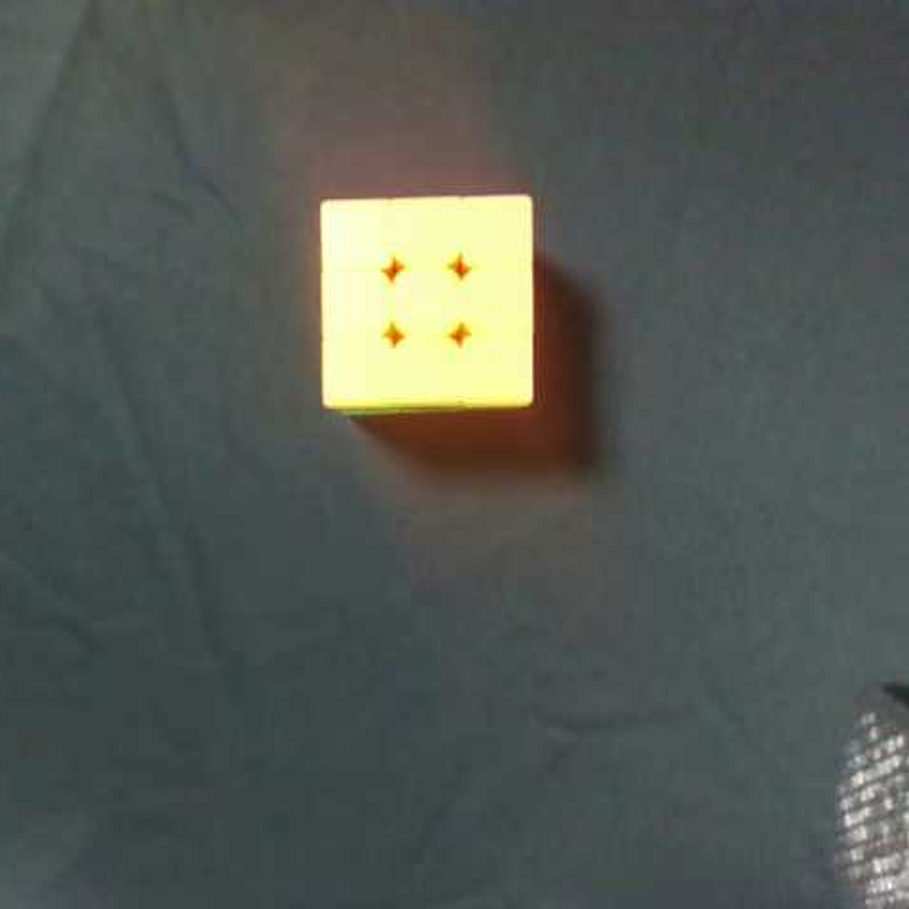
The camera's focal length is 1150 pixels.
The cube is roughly 0.057 m across.
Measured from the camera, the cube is 0.314 m away.
